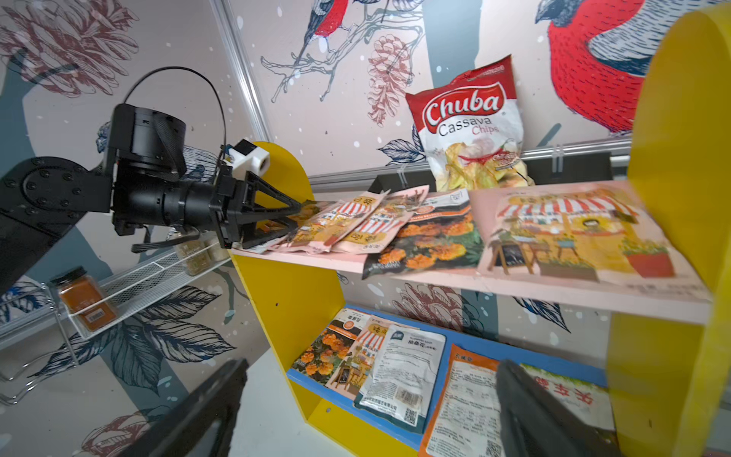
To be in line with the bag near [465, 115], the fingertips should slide 0.16m right.
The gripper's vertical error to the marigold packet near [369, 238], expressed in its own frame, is 0.06m down.
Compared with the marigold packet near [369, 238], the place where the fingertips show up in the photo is lower.
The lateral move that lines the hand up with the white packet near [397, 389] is 0.05m right.
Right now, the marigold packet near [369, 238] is 0.20m from the gripper tips.
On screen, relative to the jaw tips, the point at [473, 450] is lower.
